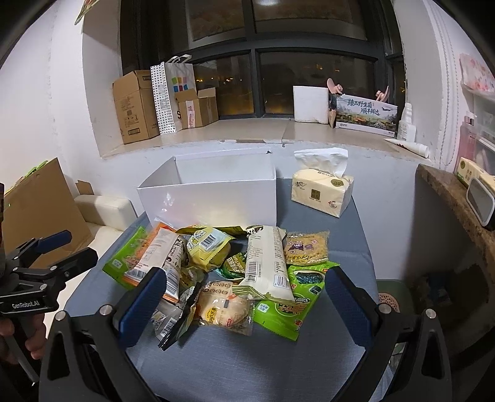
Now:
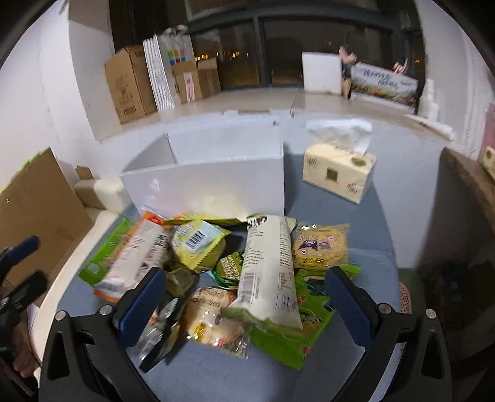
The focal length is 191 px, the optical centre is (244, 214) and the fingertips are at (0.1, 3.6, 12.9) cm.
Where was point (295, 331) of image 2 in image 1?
[289, 310]
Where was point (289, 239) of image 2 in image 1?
[281, 243]
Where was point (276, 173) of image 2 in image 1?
[269, 192]
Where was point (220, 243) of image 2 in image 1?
[227, 246]
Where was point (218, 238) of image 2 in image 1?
[225, 241]
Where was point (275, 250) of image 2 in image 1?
[270, 249]
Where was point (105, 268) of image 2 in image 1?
[127, 264]
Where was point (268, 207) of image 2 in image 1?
[263, 220]
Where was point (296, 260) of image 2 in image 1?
[287, 258]
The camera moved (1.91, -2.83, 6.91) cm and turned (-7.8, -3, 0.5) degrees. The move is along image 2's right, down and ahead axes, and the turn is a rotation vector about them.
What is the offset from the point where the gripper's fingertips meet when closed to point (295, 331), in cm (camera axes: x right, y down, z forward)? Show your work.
In image 1: (289, 310)
Lens distortion: too large to triangulate
Depth ~ 14.3 cm
Right of the camera ~ 4.6 cm
Down from the camera ~ 10.6 cm
Offset = (right, down, depth) - fingertips = (4.6, 10.6, 14.3) - (0.1, 3.6, 12.9) = (4.5, 7.0, 1.4) cm
Between the fingers? no
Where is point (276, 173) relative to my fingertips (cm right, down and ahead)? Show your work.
In image 1: (269, 192)
Lens distortion: too large to triangulate
Depth ~ 25.3 cm
Right of the camera ~ 4.4 cm
Down from the camera ~ -5.6 cm
Offset = (right, down, depth) - fingertips = (4.4, -5.6, 25.3) - (0.1, 3.6, 12.9) = (4.3, -9.2, 12.4) cm
Between the fingers? no
